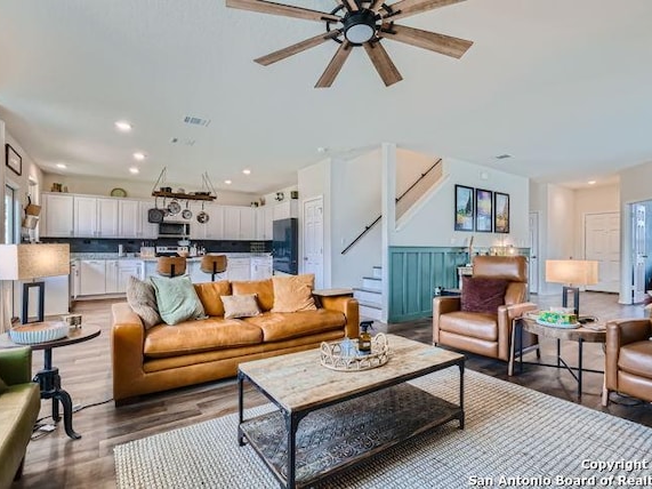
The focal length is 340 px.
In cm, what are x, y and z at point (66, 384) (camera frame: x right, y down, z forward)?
(-218, 117, 285)

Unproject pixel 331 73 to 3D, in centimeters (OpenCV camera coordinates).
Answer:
(4, -124, 248)

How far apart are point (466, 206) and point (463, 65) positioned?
396 cm

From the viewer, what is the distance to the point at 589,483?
66.5 inches

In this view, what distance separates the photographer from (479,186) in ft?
22.5

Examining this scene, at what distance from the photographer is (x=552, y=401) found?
8.41 ft

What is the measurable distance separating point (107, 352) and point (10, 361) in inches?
85.6

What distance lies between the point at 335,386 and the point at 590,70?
3.61m

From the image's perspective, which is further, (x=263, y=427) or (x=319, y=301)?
(x=319, y=301)

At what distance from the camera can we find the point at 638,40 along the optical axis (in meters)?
2.71

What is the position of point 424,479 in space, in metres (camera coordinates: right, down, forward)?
(0.49, 1.17, 1.71)

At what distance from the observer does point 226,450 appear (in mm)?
1944

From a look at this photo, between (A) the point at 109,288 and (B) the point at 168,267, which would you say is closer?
(B) the point at 168,267

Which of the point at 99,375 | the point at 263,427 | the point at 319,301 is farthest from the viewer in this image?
the point at 319,301

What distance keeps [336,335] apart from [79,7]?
3.33 m

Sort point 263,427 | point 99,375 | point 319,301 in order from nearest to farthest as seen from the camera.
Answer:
point 263,427 → point 99,375 → point 319,301

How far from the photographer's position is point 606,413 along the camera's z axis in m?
2.40

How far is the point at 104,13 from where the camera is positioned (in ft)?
7.55

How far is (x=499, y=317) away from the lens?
322cm

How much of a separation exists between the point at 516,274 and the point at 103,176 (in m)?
8.47

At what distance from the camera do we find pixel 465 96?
143 inches

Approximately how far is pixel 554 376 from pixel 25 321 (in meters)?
4.28

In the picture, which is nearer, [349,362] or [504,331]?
[349,362]
